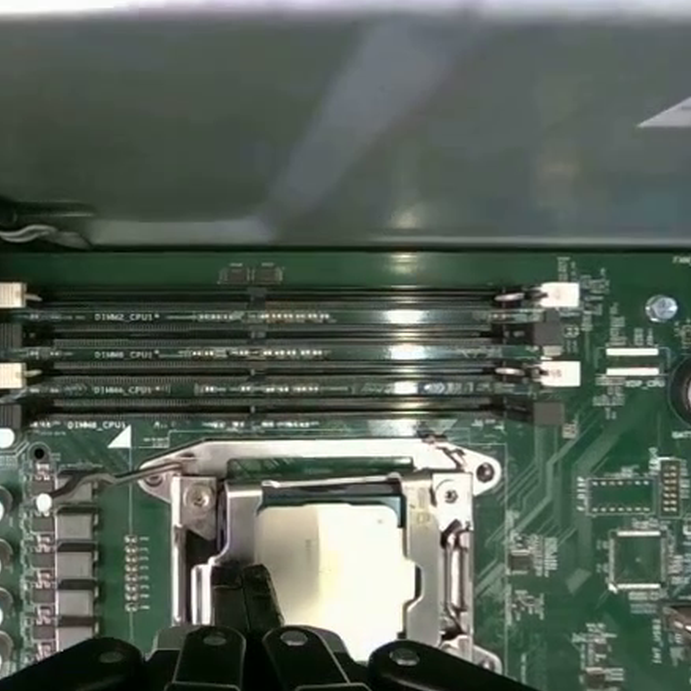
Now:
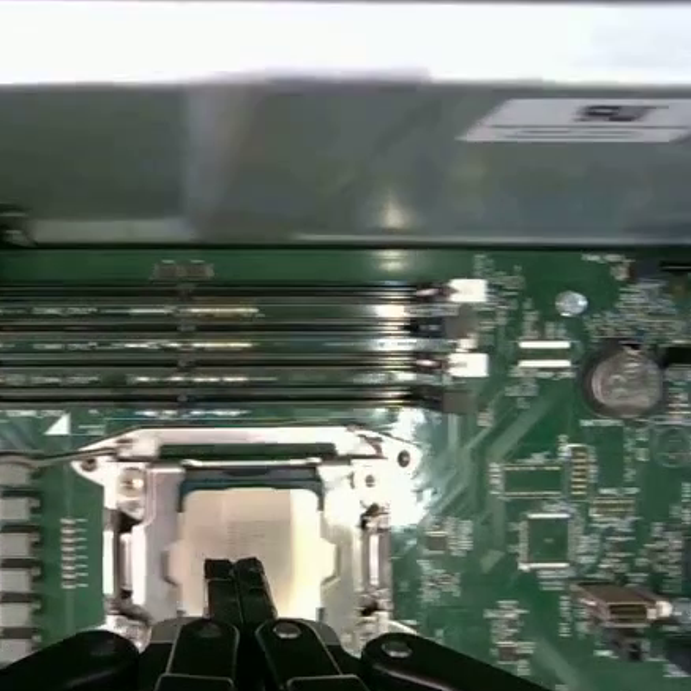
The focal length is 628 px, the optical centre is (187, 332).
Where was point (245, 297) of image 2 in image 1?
[318, 302]
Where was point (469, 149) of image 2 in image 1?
[639, 138]
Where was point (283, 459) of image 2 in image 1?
[360, 474]
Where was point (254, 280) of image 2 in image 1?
[327, 284]
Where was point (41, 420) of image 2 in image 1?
[103, 432]
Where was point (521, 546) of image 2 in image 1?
[609, 566]
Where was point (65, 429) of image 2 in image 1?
[128, 442]
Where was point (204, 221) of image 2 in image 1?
[288, 220]
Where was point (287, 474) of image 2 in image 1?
[365, 489]
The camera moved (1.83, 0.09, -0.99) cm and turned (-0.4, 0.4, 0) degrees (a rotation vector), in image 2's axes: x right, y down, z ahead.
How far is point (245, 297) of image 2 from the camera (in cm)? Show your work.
Match in image 1: (318, 302)
Lens distortion: small
With the camera's turn undone = (318, 302) rotated by (0.4, -0.4, 0) degrees = (313, 298)
Parallax in x = 313 - 245 = 68 px
Pixels from centre = 313 - 187 = 126 px
Depth = (focal length * move right - pixels from centre * move ahead) / parallax = (628 * 1.83 - 126 * (-0.99)) / 68 = (1149.24 - (-124.74)) / 68 = 1273.98 / 68 = 18.7 cm
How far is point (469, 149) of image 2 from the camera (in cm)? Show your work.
Match in image 1: (639, 138)
Lens distortion: too large to triangulate
Depth: about 9.4 cm
